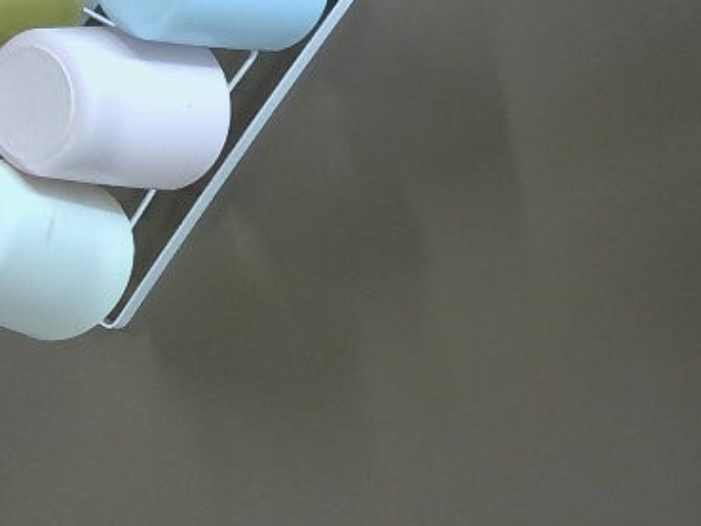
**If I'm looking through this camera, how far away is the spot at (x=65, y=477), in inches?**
About 19.1 inches.

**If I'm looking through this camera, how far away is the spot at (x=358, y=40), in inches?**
About 18.7 inches.

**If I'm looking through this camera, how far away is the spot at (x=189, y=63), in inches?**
About 14.7 inches.

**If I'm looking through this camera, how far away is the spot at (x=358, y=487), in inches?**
About 18.0 inches.

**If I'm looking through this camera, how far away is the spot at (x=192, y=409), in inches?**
About 18.7 inches.

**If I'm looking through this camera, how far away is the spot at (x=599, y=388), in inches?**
About 17.3 inches.

